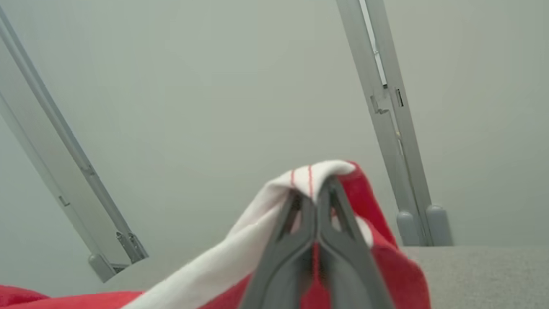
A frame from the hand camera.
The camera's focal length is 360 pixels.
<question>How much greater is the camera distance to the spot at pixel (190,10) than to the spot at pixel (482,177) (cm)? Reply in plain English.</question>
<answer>About 13.0 cm further away.</answer>
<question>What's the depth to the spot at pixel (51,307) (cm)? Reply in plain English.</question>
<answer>Maybe 20.8 cm.</answer>
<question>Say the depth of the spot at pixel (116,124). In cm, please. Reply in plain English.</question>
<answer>Its depth is about 105.7 cm.</answer>
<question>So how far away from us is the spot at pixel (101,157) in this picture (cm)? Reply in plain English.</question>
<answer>Close to 115.7 cm.</answer>
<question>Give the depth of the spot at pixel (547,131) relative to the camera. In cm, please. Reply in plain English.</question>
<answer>The spot at pixel (547,131) sits about 55.9 cm away.</answer>
